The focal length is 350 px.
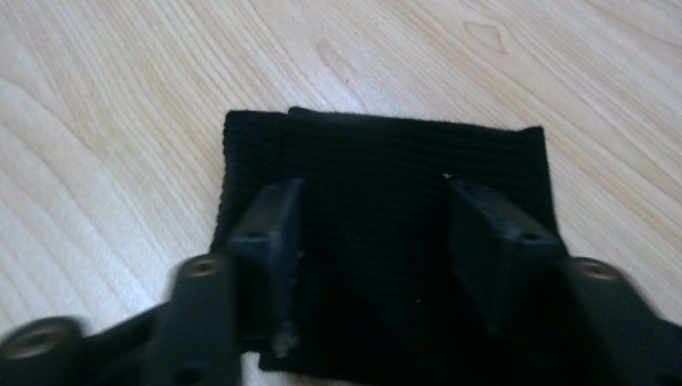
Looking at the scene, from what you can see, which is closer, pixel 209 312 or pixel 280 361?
pixel 209 312

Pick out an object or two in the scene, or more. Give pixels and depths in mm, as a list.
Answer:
- folded sock (386,242): 97 mm

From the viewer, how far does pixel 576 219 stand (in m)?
0.120

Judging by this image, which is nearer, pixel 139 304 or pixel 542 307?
pixel 542 307

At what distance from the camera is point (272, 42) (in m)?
0.143

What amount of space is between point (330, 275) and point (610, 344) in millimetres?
61

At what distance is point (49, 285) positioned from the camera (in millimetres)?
109

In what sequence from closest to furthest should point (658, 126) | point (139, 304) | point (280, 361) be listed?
point (280, 361)
point (139, 304)
point (658, 126)

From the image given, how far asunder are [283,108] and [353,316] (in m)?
0.079

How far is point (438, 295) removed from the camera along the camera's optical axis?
0.094m

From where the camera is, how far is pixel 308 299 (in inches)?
3.62

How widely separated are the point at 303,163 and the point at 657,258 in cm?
12.1

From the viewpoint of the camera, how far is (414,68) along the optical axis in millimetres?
140

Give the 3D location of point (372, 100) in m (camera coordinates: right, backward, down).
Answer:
(0.012, -0.134, -0.035)

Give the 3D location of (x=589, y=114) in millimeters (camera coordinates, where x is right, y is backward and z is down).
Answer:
(97, -134, -30)

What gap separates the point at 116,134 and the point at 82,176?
0.019 m

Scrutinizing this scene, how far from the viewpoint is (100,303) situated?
0.108 meters

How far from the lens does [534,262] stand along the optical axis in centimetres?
7.0
